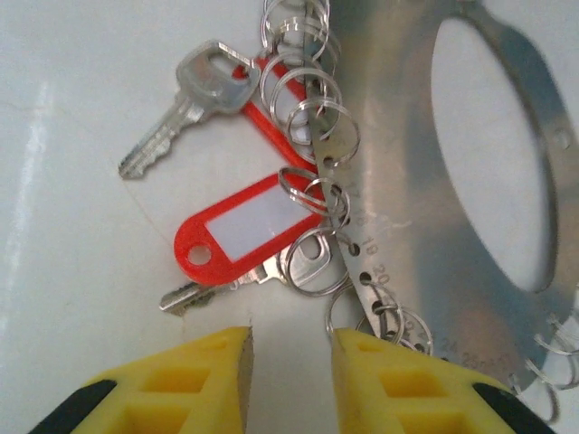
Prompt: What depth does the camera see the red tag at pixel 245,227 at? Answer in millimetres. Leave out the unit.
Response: 102

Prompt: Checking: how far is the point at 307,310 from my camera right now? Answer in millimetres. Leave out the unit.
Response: 106

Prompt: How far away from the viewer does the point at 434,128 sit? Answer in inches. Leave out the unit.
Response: 5.2

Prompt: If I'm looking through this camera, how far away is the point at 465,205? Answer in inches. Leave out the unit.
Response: 5.1

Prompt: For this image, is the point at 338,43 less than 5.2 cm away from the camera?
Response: No.

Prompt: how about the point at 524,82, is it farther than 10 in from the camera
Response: No.

